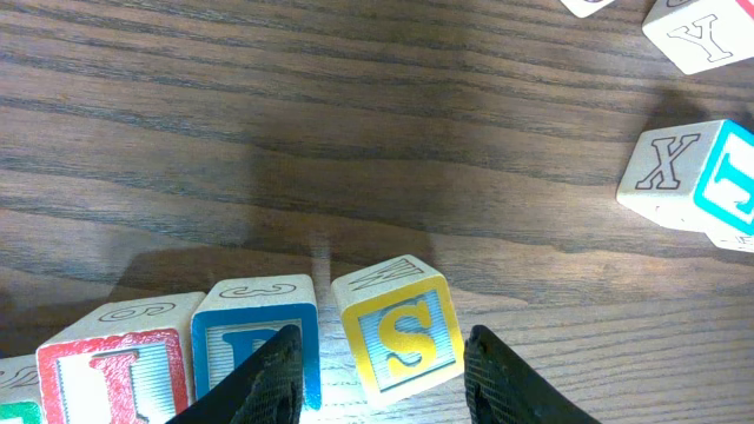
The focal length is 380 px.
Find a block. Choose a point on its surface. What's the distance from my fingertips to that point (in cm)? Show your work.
Where the fingertips would meet: pixel (376, 348), depth ≈ 9.5 cm
Block: pixel (394, 302), depth ≈ 10.0 cm
Ahead = object depth − fingertip depth = 10.0 − 9.5 = 0.5 cm
Right of the fingertips ≈ 0.5 cm
Down from the fingertips ≈ -1.0 cm
Distance = √(ahead² + right² + down²) = √(0.5² + 0.5² + (-1.0)²) = 1.2 cm
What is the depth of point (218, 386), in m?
0.064
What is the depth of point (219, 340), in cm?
8.9
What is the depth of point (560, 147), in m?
0.141
